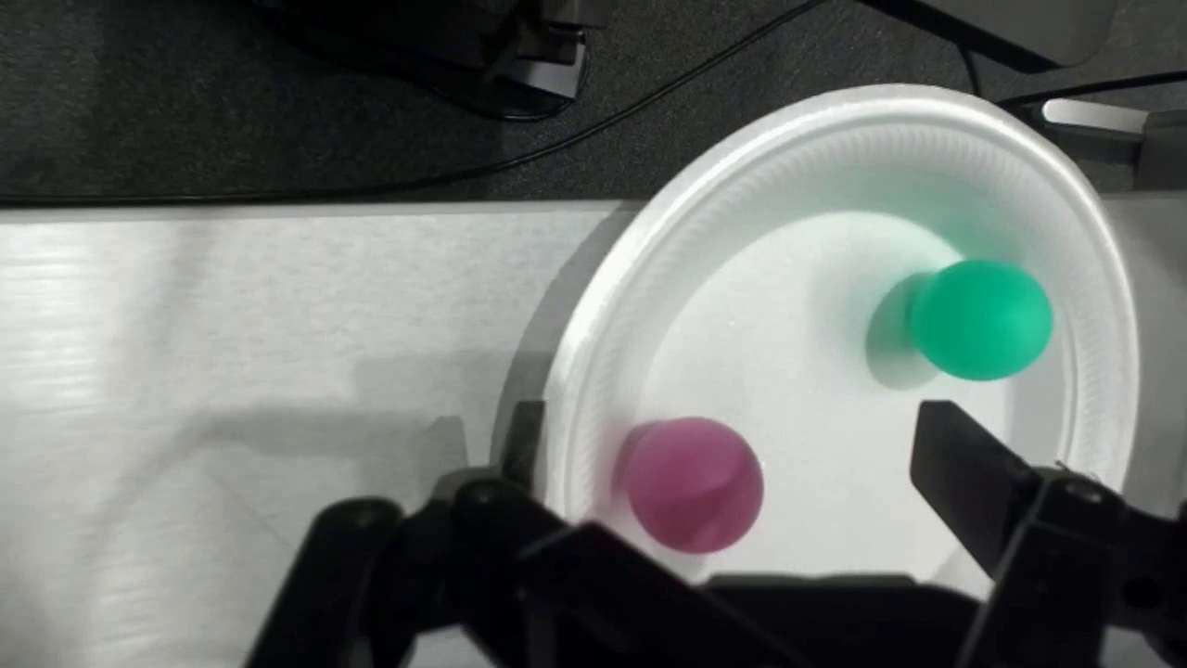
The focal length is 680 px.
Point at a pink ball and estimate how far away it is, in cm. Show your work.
Location: (696, 485)
Opposite edges: (689, 417), (689, 554)
Apparent size = 554 - 417 = 137 px
True size ~ 3.9 cm
Distance = focal length * true size / apparent size = 680 * 3.9 / 137 = 19.4 cm
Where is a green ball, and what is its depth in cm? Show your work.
Location: (983, 319)
Opposite edges: (943, 269), (1019, 371)
Apparent size = sqrt((1019 - 943)**2 + (371 - 269)**2) = 127 px
True size ~ 3.9 cm
Distance = focal length * true size / apparent size = 680 * 3.9 / 127 = 20.9 cm
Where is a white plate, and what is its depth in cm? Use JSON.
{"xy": [797, 371], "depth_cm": 23.0}
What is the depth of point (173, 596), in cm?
18.5
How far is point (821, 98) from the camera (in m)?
0.182
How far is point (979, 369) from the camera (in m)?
0.214
